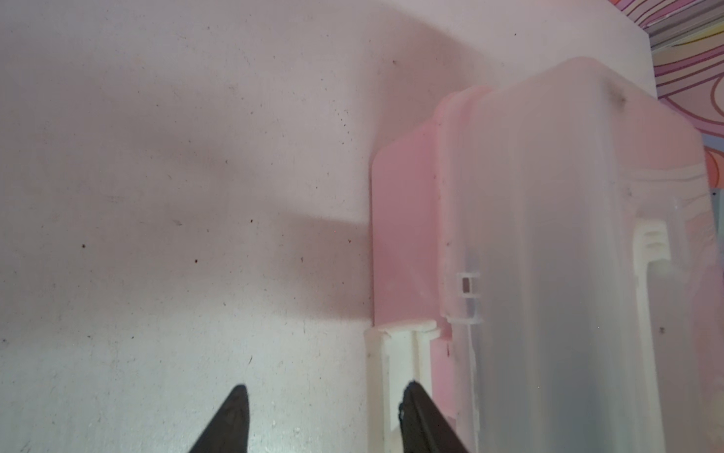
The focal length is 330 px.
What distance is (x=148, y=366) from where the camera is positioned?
145 mm

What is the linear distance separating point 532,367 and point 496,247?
45 millimetres

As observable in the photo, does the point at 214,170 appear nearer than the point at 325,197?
Yes

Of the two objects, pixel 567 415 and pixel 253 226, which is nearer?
pixel 567 415

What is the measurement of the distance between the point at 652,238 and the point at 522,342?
0.219 feet

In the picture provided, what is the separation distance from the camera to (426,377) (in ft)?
0.499

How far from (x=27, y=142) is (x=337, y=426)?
0.207m

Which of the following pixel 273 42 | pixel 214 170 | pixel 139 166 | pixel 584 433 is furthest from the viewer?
pixel 273 42

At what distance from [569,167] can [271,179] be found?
0.142 m

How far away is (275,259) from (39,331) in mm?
108

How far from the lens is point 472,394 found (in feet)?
0.503

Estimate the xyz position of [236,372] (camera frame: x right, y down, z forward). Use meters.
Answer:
(-0.066, 0.071, 0.167)

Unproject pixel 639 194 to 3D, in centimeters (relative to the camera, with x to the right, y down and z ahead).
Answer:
(10.7, -1.2, 14.3)

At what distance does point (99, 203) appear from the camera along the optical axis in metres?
0.139

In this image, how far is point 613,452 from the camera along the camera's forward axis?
0.123 m

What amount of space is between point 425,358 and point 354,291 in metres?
0.072

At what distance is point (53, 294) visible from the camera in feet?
0.416

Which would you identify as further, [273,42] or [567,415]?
[273,42]

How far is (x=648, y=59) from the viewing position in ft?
1.948

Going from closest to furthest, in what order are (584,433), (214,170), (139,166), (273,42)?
(584,433) → (139,166) → (214,170) → (273,42)

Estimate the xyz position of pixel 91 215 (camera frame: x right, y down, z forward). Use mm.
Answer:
(-124, -5, 137)

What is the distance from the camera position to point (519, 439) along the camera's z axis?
0.461ft

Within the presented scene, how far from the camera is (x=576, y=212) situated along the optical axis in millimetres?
132
